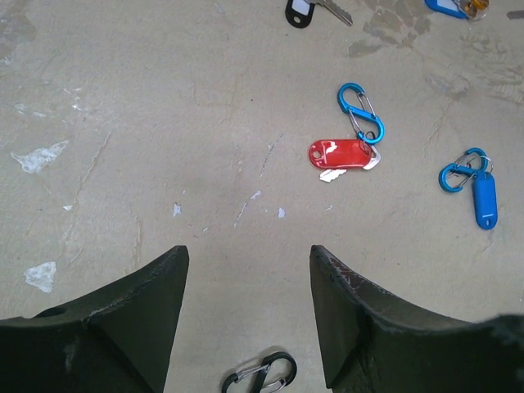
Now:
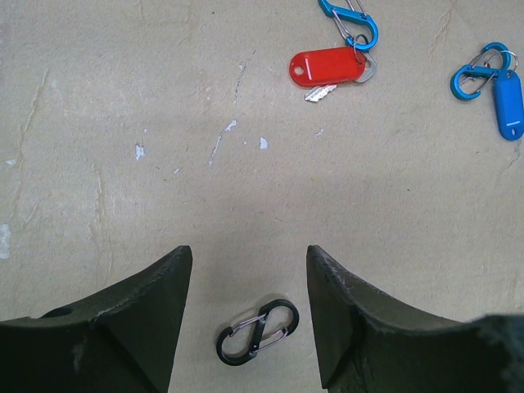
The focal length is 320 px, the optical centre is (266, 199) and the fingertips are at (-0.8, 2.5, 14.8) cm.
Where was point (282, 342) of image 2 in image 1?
[279, 392]
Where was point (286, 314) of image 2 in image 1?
[285, 366]
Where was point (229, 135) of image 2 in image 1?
[253, 203]
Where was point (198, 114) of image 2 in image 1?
[230, 182]
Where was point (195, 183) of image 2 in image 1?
[220, 242]
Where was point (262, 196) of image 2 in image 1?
[275, 258]
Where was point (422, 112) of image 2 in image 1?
[414, 198]
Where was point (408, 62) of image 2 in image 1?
[406, 156]
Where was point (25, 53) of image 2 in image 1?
[95, 117]
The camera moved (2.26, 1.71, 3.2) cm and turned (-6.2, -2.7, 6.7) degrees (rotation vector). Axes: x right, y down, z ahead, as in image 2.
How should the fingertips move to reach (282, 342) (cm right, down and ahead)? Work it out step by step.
In image 1: (279, 392)
Lens distortion: small
With the camera's turn undone = (279, 392) rotated by (6.2, 2.7, -6.7) degrees = (312, 345)
Parallax in x = 312 - 282 = 30 px
Pixels from centre = 312 - 266 = 46 px
Depth = (focal length × move right - pixels from centre × move ahead) / parallax = (320 × 2.26 - 46 × 3.2) / 30 = (723.2 - 147.2) / 30 = 576 / 30 = 19.2 cm
Right of the camera = (x - centre x) × depth / focal length = (282 - 266) × 19.2 / 320 = 1.0 cm
Down from the camera = (y - centre y) × depth / focal length = (342 - 199) × 19.2 / 320 = 8.6 cm
Offset = (right, down, depth) - fingertips = (1.0, 8.6, 19.2) - (-0.8, 2.5, 14.8) = (1.8, 6.1, 4.4) cm
Would closing now pinch that exact spot? no
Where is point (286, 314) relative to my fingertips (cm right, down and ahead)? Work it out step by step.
In image 1: (285, 366)
Lens distortion: small
With the camera's turn undone = (285, 366) rotated by (6.2, 2.7, -6.7) degrees = (315, 321)
Parallax in x = 315 - 286 = 29 px
Pixels from centre = 315 - 266 = 49 px
Depth = (focal length × move right - pixels from centre × move ahead) / parallax = (320 × 2.26 - 49 × 3.2) / 29 = (723.2 - 156.8) / 29 = 566.4 / 29 = 19.5 cm
Right of the camera = (x - centre x) × depth / focal length = (286 - 266) × 19.5 / 320 = 1.2 cm
Down from the camera = (y - centre y) × depth / focal length = (314 - 199) × 19.5 / 320 = 7.0 cm
Offset = (right, down, depth) - fingertips = (1.2, 7.0, 19.5) - (-0.8, 2.5, 14.8) = (2.0, 4.5, 4.7) cm
Would closing now pinch that exact spot? no
